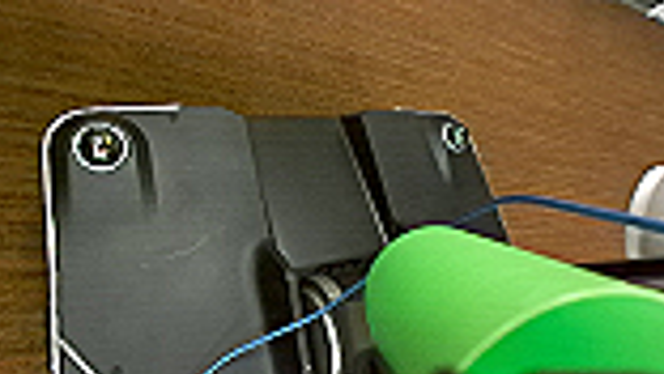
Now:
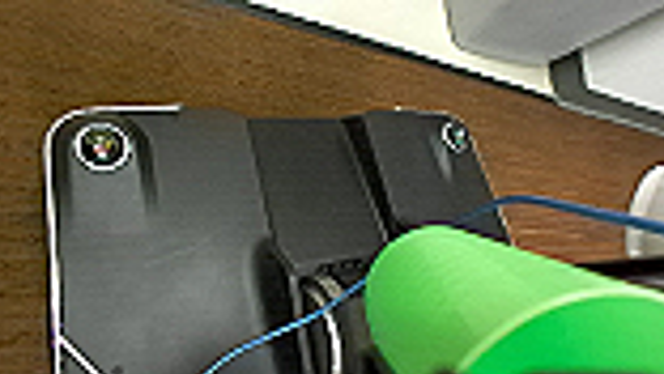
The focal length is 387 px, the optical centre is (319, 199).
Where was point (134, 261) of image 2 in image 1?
[133, 262]
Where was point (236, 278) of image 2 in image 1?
[235, 279]
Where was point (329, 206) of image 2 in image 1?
[329, 206]
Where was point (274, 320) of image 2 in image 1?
[274, 321]
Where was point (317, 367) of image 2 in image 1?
[316, 367]
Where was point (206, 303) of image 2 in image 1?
[205, 304]
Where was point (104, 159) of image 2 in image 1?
[103, 159]
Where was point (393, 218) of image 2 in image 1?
[393, 221]
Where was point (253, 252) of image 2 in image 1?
[252, 255]
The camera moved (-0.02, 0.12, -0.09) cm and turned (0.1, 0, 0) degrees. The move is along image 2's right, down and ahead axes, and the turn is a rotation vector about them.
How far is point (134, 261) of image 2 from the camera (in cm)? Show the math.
Match in image 1: (133, 262)
Lens distortion: small
With the camera's turn undone = (133, 262) rotated by (-0.1, 0, 0) degrees = (133, 263)
Disparity in y = 263 - 261 = 2 px, too small to triangulate
Depth by eye ~ 40.1 cm
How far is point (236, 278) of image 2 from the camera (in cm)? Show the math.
Match in image 1: (235, 279)
Lens distortion: small
With the camera's turn undone = (235, 279) rotated by (-0.1, 0, 0) degrees = (235, 280)
Disparity in y = 280 - 278 = 2 px, too small to triangulate
Depth by eye ~ 43.0 cm
